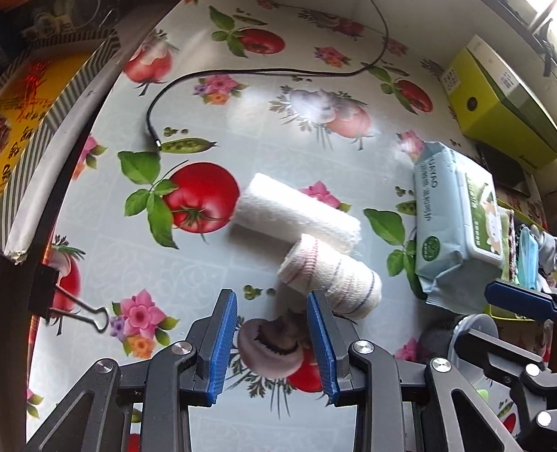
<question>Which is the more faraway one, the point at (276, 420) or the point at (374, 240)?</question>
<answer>the point at (374, 240)</answer>
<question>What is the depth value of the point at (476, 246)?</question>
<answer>18.4 cm</answer>
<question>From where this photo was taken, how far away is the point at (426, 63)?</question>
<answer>38.4 cm</answer>
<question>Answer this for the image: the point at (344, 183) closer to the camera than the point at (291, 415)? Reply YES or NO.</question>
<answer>NO</answer>
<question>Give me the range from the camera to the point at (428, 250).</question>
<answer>22.0 cm</answer>
